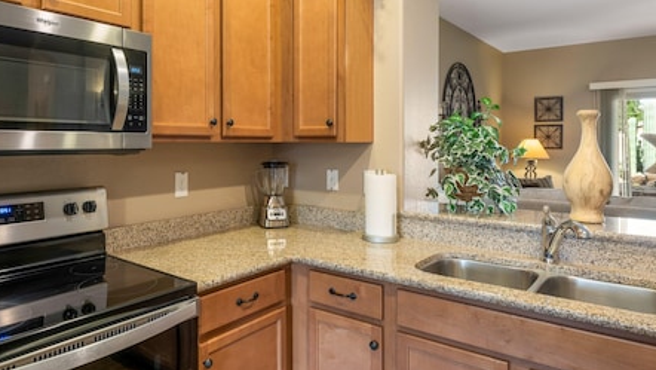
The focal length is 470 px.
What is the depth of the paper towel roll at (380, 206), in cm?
216.4
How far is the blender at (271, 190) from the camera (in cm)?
255.9
